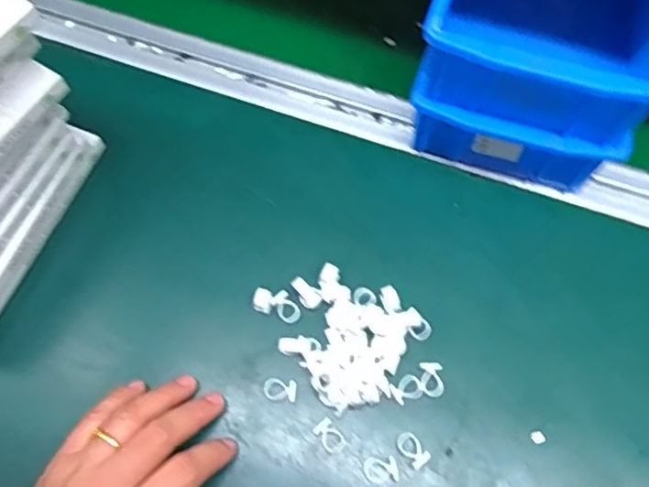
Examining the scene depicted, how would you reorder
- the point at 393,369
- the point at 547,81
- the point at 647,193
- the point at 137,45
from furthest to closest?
the point at 137,45 → the point at 647,193 → the point at 393,369 → the point at 547,81

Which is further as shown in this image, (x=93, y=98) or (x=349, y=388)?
(x=93, y=98)

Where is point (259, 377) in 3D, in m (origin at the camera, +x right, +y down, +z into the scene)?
(-0.039, 0.081, 0.380)

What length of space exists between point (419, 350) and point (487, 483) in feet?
0.274

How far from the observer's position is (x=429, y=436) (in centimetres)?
36.6

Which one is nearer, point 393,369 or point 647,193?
point 393,369

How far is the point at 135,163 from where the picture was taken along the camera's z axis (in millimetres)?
457

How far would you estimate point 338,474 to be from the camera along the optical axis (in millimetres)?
363

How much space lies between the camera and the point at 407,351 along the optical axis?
0.381m

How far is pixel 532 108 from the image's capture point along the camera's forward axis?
362 mm

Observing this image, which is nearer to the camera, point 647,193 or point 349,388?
point 349,388

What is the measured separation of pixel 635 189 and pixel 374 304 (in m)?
0.203

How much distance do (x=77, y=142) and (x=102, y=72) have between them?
66mm

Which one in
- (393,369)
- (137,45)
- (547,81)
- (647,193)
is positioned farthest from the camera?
(137,45)

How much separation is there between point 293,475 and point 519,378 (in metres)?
0.147

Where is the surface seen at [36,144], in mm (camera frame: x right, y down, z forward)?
(-172, -59, 376)

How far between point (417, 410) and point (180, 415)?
136 millimetres

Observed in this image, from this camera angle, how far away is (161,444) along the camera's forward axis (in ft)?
1.090

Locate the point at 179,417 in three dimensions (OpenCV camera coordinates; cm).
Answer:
(-8.0, 9.6, 34.7)

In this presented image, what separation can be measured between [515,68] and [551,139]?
2.45 inches

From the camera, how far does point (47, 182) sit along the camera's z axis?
392 mm

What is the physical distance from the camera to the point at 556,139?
0.379 m

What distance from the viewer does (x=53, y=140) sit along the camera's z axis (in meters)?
0.387
